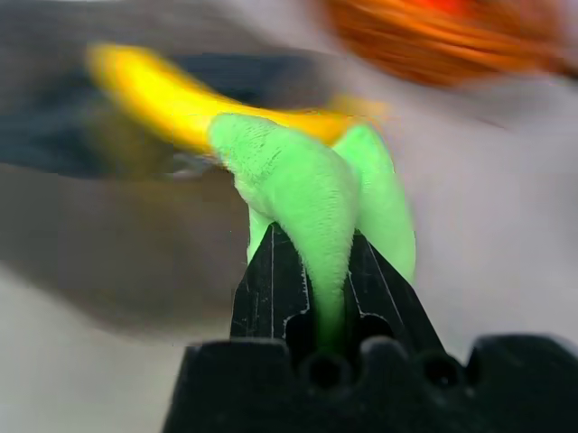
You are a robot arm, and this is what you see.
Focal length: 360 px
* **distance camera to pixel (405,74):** 0.289 meters.
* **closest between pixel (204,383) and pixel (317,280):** Pixel (204,383).
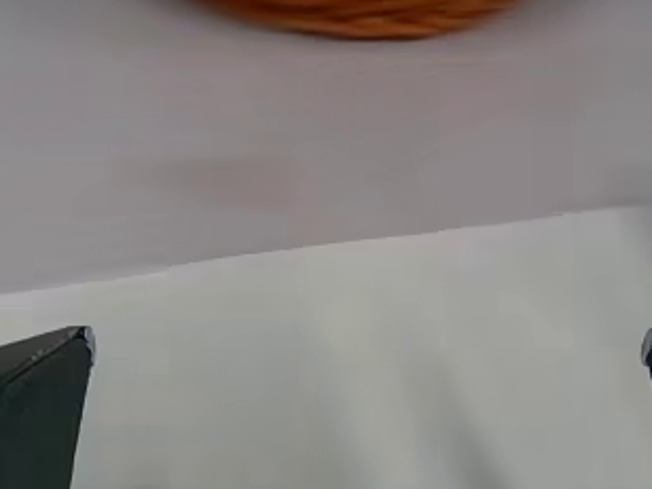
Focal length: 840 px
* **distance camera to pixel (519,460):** 0.182 meters.
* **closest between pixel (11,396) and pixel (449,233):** Pixel (11,396).
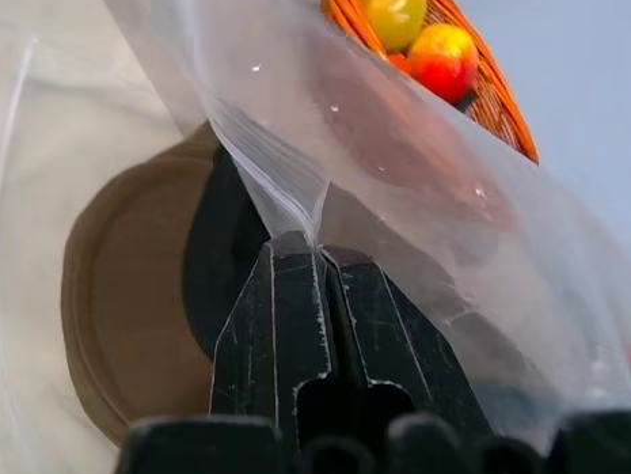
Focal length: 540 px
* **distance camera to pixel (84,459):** 0.173 meters.
